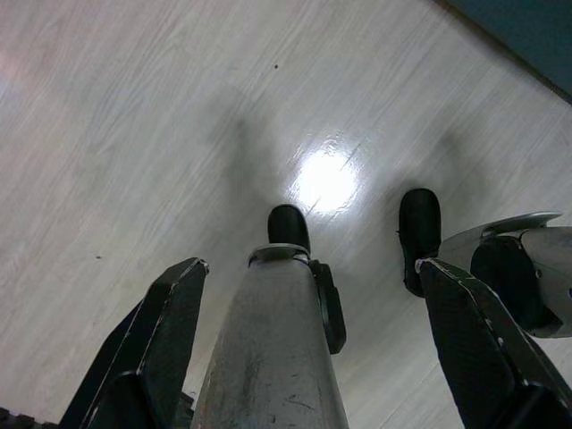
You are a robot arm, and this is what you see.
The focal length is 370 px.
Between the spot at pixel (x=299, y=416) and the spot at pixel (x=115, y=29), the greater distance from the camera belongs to the spot at pixel (x=115, y=29).
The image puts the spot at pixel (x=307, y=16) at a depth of 23.3 inches.
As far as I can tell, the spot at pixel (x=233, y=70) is 24.2 inches from the camera.
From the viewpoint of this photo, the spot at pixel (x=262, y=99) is 24.6 inches away.
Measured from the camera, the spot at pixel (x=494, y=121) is 24.4 inches away.
